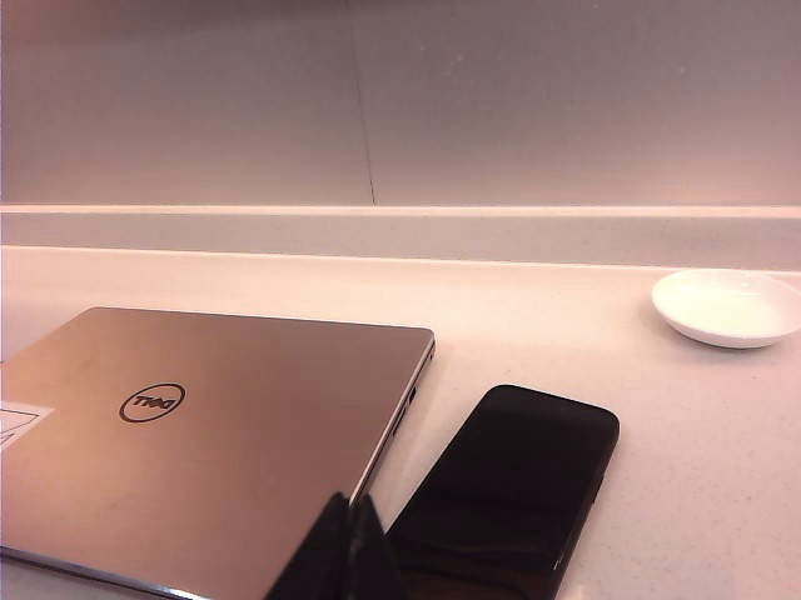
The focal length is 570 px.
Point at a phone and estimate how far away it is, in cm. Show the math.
Pixel: (488, 530)
Edges: (429, 472), (578, 533)
Span in pixels = √((578 - 429)² + (533 - 472)²) = 161 px
True span ≈ 8.0 cm
Distance = focal length × true span / span in pixels = 570 × 8.0 / 161 = 28.3 cm
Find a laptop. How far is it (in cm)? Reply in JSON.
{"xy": [179, 444], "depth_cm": 33.2}
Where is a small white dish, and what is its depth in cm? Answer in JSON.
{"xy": [721, 306], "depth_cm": 42.7}
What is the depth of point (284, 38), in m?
0.527
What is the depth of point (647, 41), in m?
0.444
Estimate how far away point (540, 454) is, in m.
0.309
